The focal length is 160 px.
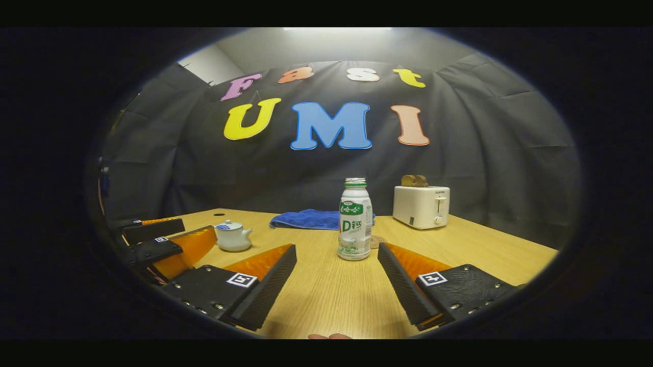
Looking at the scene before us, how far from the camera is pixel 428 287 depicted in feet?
0.178

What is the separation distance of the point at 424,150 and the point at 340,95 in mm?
515

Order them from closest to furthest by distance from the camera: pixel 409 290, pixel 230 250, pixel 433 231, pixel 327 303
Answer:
pixel 409 290, pixel 327 303, pixel 230 250, pixel 433 231

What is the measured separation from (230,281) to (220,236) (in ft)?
0.866

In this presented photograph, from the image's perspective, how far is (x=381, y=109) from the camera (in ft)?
1.948

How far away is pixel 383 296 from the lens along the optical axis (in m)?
0.155

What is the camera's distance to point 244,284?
0.205ft

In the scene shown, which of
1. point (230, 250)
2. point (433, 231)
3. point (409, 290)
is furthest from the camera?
point (433, 231)

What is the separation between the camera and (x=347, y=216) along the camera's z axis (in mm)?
270

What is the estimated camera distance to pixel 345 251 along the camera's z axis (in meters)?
0.280

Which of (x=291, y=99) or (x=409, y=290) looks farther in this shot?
(x=291, y=99)

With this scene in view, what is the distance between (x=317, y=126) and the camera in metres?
0.623

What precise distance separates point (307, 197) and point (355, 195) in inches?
16.43

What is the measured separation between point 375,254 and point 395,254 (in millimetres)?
202

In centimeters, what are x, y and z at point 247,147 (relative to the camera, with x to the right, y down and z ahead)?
(-39.8, -27.6, 65.5)

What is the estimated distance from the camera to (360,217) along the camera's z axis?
0.266 meters

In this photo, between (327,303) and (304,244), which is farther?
(304,244)

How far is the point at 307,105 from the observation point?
2.008 feet

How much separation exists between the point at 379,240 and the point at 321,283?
0.712 feet

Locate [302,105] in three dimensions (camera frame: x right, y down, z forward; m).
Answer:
(-0.117, -0.494, 0.614)

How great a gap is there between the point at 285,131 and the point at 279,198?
353 mm

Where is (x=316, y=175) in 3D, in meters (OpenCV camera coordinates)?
(-0.046, -0.097, 0.649)
